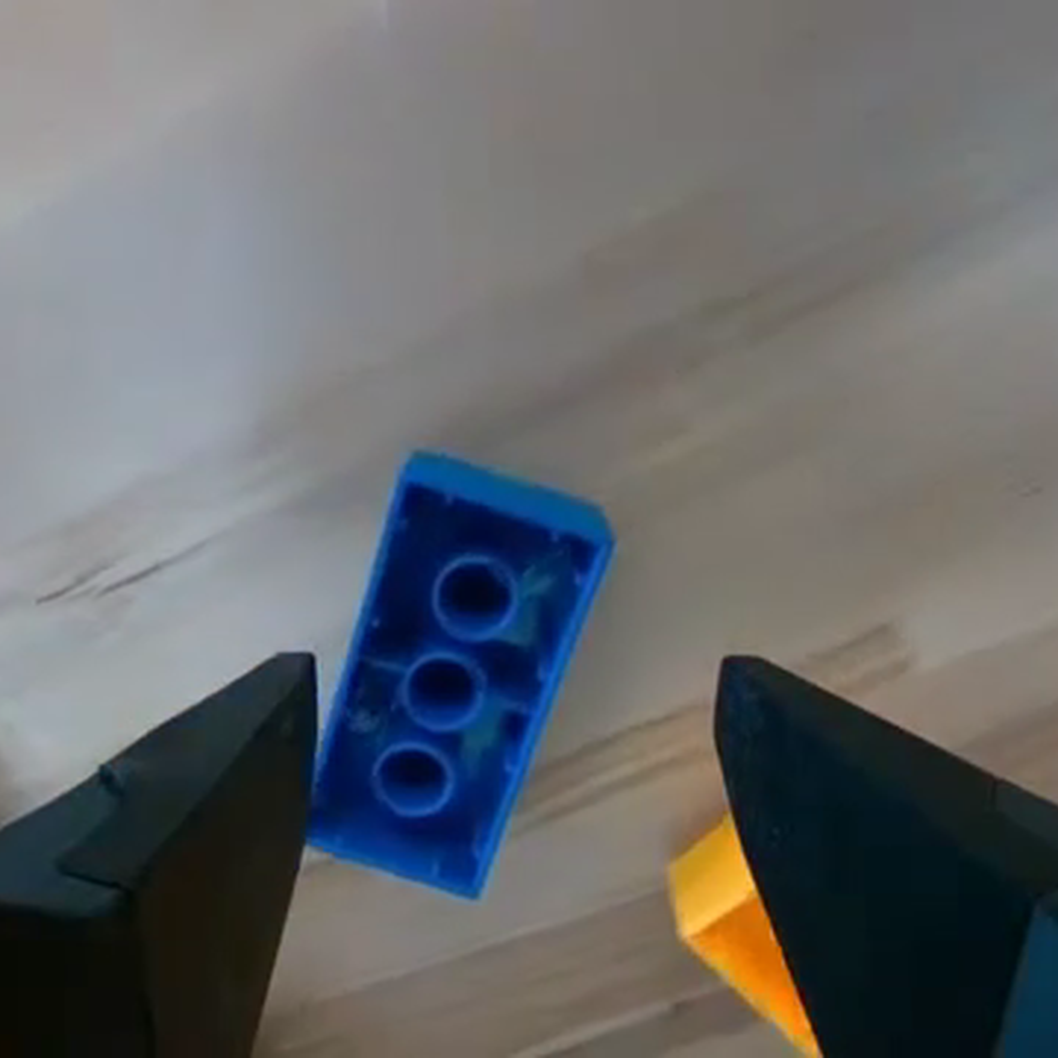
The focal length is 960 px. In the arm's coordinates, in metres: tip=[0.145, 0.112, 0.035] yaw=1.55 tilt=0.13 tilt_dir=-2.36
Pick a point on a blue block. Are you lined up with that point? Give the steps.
Blue block: at (495, 545)
Spot straight below the gripper: (538, 600)
Error right in the picture ≈ -0.007 m
Error up in the picture ≈ 0.008 m
Picture right, in the arm's axes = (cos(yaw), sin(yaw)) = (cos(1.55), sin(1.55)) = (0.021, 1.000)
Picture up, in the arm's axes = (-sin(yaw), cos(yaw)) = (-1.000, 0.021)
Move = error right × picture right + error up × picture up = -0.007 × (0.021, 1.000) + 0.008 × (-1.000, 0.021) = (-0.008, -0.007) m
Target = tip + move = (0.145, 0.112) + (-0.008, -0.007) = (0.137, 0.105) m
Length of the move = √((-0.008)² + (-0.007)²) = 0.011 m
Lined up (within 0.02 m)? 0.011 < 0.02, so yes
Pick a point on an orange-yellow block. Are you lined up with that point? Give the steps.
Orange-yellow block: at (724, 924)
Spot straight below the gripper: (538, 600)
Error right in the picture ≈ 0.032 m
Error up in the picture ≈ -0.058 m
Picture right, in the arm's axes = (cos(yaw), sin(yaw)) = (cos(1.55), sin(1.55)) = (0.021, 1.000)
Picture up, in the arm's axes = (-sin(yaw), cos(yaw)) = (-1.000, 0.021)
Move = error right × picture right + error up × picture up = 0.032 × (0.021, 1.000) + (-0.058) × (-1.000, 0.021) = (0.059, 0.031) m
Target = tip + move = (0.145, 0.112) + (0.059, 0.031) = (0.204, 0.143) m
Length of the move = √(0.059² + 0.031²) = 0.067 m
Lined up (within 0.02 m)? 0.067 ≥ 0.02, so no
